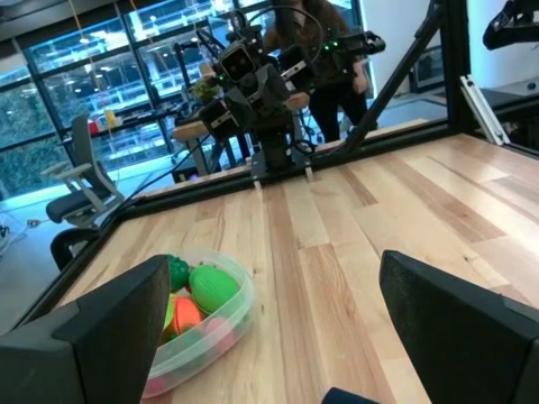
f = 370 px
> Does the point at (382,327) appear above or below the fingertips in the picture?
below
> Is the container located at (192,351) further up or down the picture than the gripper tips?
down
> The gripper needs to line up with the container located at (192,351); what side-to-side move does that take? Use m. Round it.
left 0.05
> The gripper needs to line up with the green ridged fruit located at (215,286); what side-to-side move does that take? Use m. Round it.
left 0.04
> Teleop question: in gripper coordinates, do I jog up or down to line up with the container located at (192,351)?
down
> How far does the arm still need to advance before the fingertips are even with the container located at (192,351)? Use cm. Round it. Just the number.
14
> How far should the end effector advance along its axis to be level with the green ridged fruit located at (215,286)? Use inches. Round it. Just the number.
9
